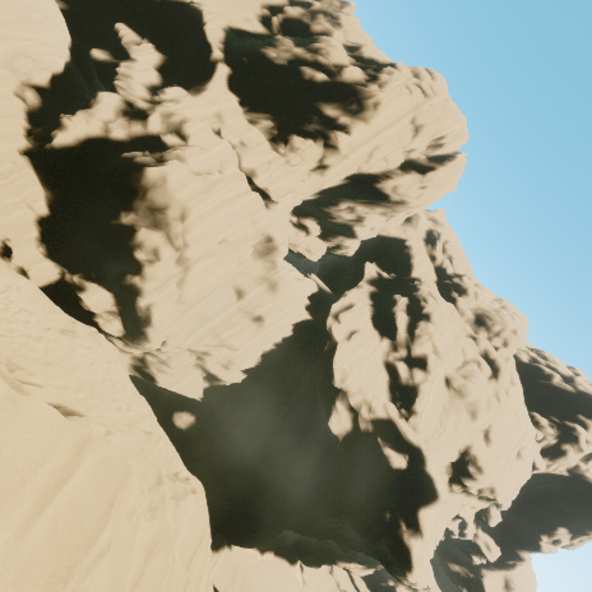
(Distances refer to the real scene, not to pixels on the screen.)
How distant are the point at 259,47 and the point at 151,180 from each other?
15789 millimetres

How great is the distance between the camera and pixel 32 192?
84.9 feet

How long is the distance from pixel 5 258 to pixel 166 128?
43.7 ft

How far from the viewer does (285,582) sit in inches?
1728

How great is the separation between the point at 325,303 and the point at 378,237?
17.5 metres

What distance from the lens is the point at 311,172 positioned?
34.2 m

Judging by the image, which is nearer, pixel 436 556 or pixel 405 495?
pixel 405 495

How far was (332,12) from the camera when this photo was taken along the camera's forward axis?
39.9 meters

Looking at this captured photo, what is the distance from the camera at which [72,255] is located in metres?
28.6

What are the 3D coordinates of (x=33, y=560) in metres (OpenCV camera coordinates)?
(-2.61, 2.61, 4.19)

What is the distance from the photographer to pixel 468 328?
49.7 metres

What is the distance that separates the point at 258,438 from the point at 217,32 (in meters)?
32.8

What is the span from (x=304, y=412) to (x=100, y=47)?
114 ft

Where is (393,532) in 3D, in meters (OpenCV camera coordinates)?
(6.86, 16.57, 29.88)

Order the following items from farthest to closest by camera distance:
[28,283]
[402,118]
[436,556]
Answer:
[436,556] > [402,118] > [28,283]

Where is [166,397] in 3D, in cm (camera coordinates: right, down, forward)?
(-1165, 900, 3717)

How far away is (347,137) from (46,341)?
26.2 meters

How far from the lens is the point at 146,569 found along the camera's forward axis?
8.30m

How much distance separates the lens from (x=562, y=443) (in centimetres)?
5462

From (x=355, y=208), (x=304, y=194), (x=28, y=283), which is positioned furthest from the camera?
(x=355, y=208)

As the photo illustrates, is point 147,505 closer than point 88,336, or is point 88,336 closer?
point 147,505

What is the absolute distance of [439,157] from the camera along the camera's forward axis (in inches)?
1561

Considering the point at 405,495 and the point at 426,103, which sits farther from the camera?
the point at 426,103
